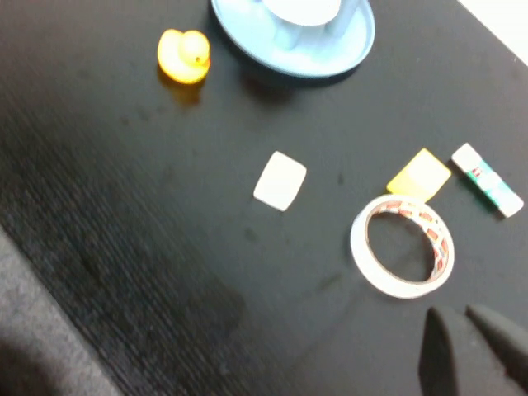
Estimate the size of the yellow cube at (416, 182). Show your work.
Physical size ~ 4.6 cm
Opposite edges: (404, 195), (438, 161)
Apparent size = sqrt((438 - 404)**2 + (195 - 161)**2) = 48 px
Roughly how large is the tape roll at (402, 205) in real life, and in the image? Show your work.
Physical size ~ 9.6 cm
Opposite edges: (371, 201), (431, 290)
Apparent size = sqrt((431 - 371)**2 + (290 - 201)**2) = 107 px
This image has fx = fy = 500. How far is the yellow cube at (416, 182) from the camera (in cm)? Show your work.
Depth = focal length * physical size / apparent size = 500 * 4.6 / 48 = 47.9 cm
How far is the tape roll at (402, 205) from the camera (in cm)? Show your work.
Depth = focal length * physical size / apparent size = 500 * 9.6 / 107 = 44.9 cm
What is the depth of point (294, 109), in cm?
52.8
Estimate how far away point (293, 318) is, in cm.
42.3
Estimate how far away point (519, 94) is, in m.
0.639
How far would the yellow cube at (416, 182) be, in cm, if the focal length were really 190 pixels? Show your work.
Depth = focal length * physical size / apparent size = 190 * 4.6 / 48 = 18.2 cm
